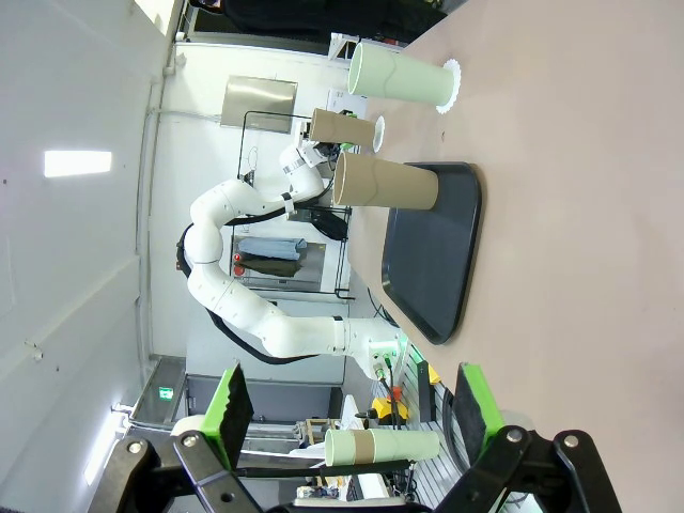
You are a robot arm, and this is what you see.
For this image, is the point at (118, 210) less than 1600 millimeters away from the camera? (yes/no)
No
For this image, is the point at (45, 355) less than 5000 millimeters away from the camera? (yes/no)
Yes
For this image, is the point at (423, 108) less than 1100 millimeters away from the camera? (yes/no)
Yes
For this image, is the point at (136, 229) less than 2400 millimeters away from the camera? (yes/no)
No
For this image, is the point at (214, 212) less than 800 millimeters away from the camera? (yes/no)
No
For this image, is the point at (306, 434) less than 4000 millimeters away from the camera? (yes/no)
Yes
